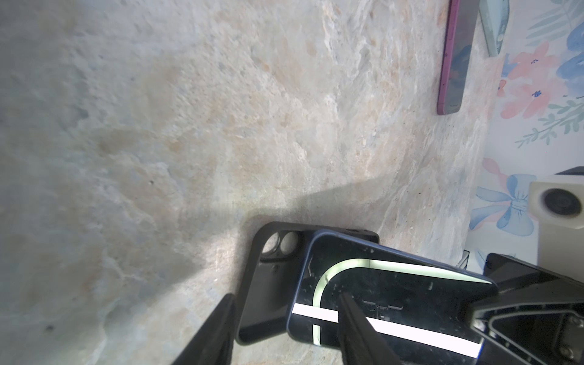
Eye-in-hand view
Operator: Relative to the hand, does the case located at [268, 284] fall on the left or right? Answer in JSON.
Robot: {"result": "left"}
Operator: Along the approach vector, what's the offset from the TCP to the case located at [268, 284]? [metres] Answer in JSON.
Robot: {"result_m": 0.034}
